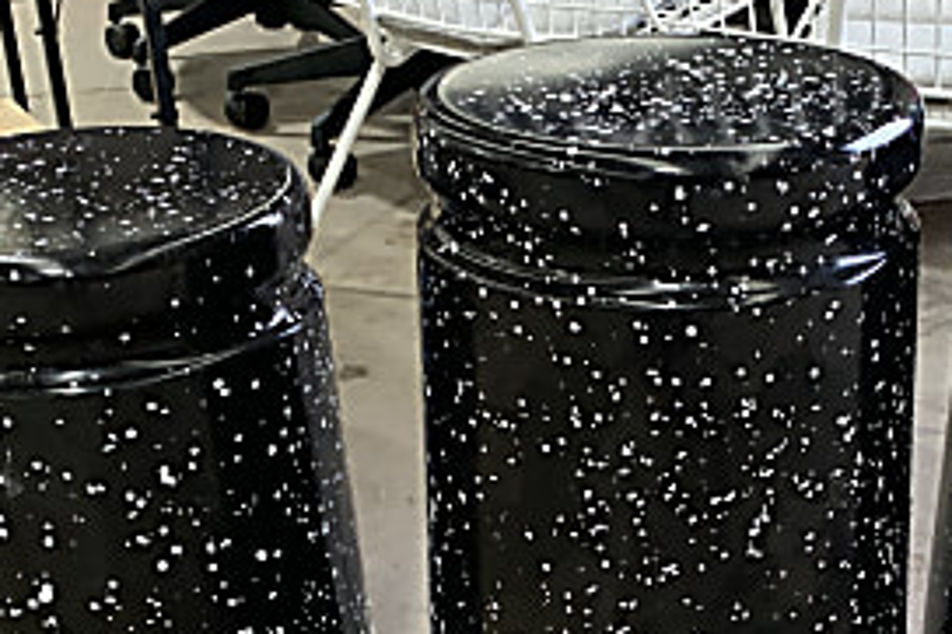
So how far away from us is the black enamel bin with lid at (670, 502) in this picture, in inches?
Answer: 57.4 in
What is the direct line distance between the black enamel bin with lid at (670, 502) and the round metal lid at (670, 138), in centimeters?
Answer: 21.3 cm
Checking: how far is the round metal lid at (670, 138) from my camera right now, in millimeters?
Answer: 1382 mm
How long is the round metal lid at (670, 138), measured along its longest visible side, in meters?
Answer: 0.281 m
